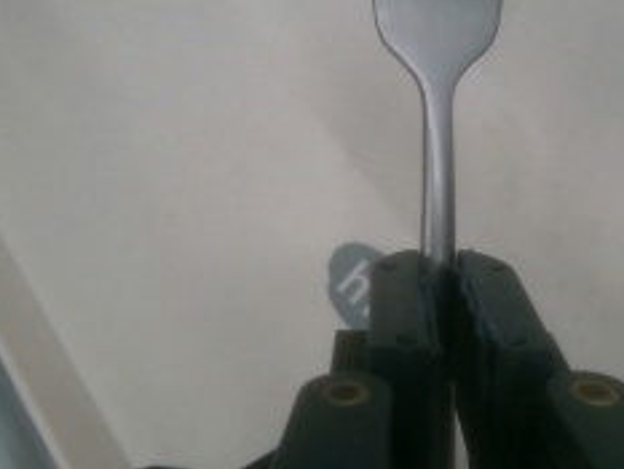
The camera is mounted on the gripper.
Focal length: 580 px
Prompt: What's the camera depth reading for the fork at <437, 108>? Roughly is fine. Answer in a sentence.
Response: It's about 90mm away.

Prompt: Work out how much farther pixel <360, 320> lies from the camera than pixel <440, 76> does. Roughly is fine. Answer in a sentence.
Response: I'd say 53mm.

Prompt: Give me the depth of pixel <346, 298>. Roughly is fine. Tell me briefly.
Response: Estimated at 145mm.

Prompt: Estimate the true distance between pixel <73, 298> and pixel <346, 298>. Roughly is fine. Tell me briefly.
Response: Around 79mm, point to point.

Prompt: Taking depth into account, what's the distance between the fork at <437, 108> and pixel <320, 4>? Roughly is fine. Tell me briefly.
Response: Estimated: 88mm.

Prompt: What's the distance between pixel <360, 320> and pixel <322, 127>? Roughly is fine. Tell me briefly.
Response: About 52mm apart.

Prompt: From the camera, how far is pixel <320, 4>? Roughly is fine. Tell me briefly.
Response: About 164mm.

